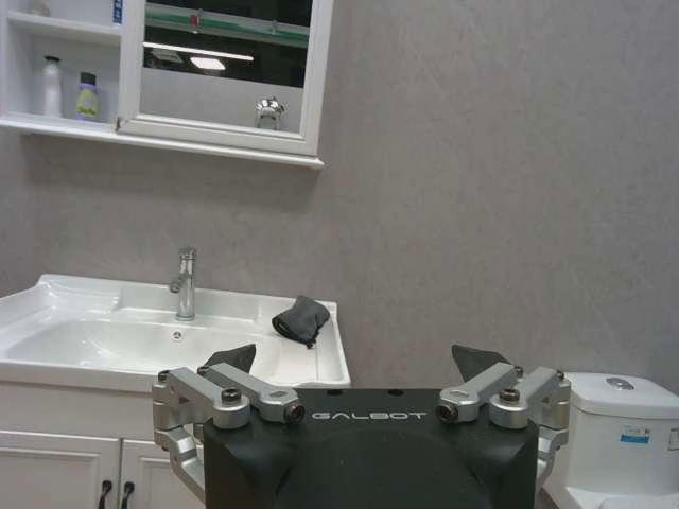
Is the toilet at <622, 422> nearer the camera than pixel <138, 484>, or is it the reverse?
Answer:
Pixel <138, 484>.
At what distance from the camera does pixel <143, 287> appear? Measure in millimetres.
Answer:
1068 mm.
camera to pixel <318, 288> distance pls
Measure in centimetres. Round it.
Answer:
110 cm.
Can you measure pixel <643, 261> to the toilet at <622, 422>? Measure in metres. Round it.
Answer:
0.43 m.
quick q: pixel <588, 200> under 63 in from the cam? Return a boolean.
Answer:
True
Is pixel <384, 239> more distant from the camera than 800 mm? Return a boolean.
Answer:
True
